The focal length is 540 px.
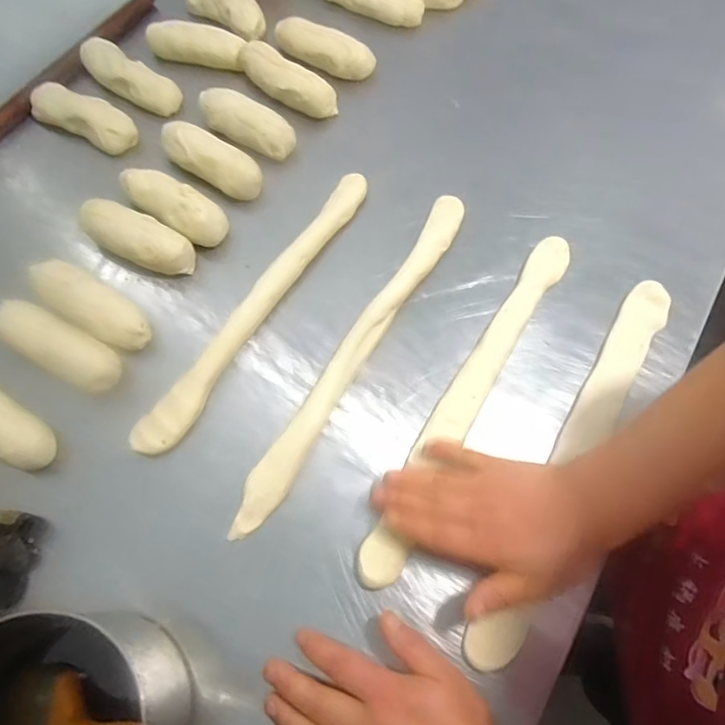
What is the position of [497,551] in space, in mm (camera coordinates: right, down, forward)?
(96, 135, 381)

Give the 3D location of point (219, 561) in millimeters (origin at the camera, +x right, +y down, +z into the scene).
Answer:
(-117, 163, 438)

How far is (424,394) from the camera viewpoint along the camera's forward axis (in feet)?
1.616

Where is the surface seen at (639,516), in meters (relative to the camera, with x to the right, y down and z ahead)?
(0.181, 0.101, 0.349)

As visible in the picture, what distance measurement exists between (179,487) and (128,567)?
7.1 cm

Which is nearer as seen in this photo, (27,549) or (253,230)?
(27,549)

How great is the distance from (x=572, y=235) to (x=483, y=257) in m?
0.102

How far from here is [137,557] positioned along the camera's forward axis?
1.422ft

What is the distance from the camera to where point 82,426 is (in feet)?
1.580

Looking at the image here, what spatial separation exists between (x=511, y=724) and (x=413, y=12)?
0.929 metres

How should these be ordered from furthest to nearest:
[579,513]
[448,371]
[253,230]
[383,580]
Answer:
[253,230], [448,371], [383,580], [579,513]

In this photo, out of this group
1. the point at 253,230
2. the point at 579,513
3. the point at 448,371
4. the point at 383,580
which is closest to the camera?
the point at 579,513

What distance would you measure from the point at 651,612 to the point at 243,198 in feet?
2.054

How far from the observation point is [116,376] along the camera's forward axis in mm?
479

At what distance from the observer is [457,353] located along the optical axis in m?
0.512

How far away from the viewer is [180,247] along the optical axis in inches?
20.77

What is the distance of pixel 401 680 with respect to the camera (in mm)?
371

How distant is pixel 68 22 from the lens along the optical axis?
86.0 cm

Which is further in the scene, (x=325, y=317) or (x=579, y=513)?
(x=325, y=317)

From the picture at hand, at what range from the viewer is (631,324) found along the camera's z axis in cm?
52.6

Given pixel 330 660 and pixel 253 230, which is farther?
pixel 253 230

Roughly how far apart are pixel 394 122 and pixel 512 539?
0.470 metres

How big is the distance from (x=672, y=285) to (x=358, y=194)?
0.337m
